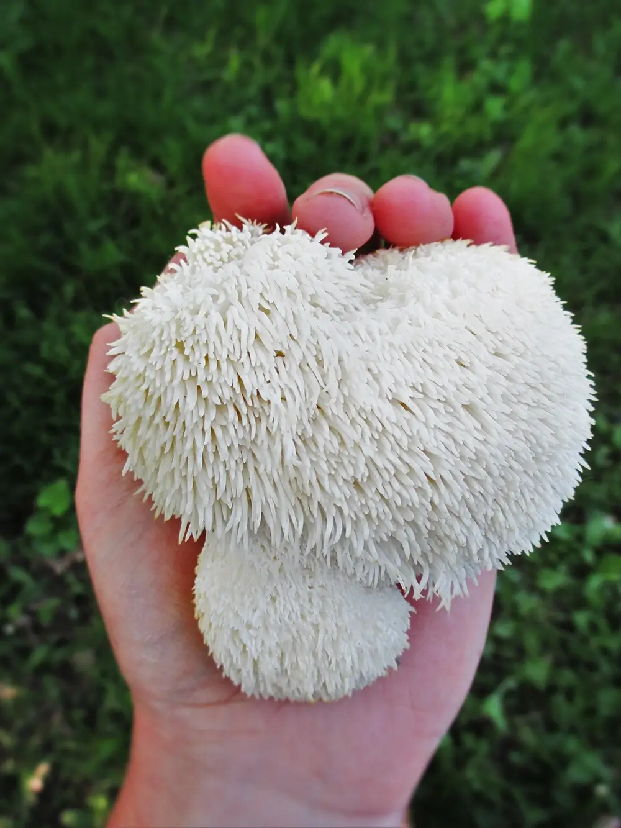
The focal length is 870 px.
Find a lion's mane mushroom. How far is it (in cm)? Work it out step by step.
Pixel: (346, 435)
Edges: (184, 535), (561, 303)
Apparent size = sqrt((561 - 184)^2 + (535 - 303)^2) = 443 px
Real size ≈ 9.8 cm
Distance = focal length * real size / apparent size = 870 * 9.8 / 443 = 19.2 cm
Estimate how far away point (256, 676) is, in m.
0.224
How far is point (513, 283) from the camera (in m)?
0.201
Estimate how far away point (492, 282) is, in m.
0.198
